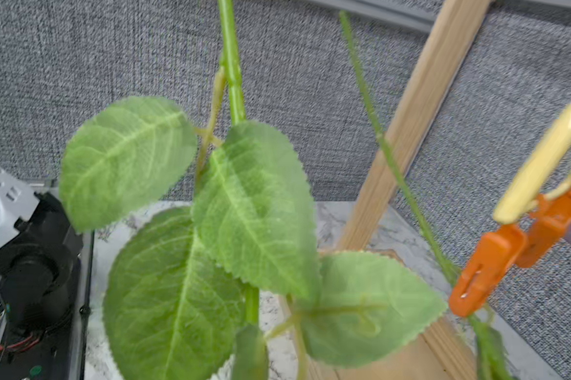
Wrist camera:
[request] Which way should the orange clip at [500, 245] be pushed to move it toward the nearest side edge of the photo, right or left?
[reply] right
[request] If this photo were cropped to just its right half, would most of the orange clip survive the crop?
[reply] yes
